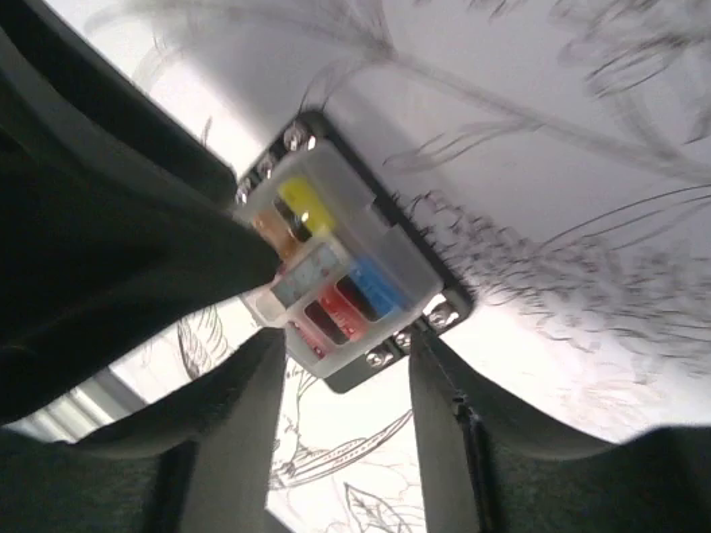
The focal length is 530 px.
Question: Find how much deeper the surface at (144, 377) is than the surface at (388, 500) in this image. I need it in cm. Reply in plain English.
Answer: The surface at (144, 377) is 4.2 cm farther back.

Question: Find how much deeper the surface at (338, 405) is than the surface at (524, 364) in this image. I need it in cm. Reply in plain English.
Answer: The surface at (338, 405) is 4.2 cm farther back.

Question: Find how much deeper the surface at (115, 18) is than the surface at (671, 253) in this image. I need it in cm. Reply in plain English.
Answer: The surface at (115, 18) is 5.0 cm farther back.

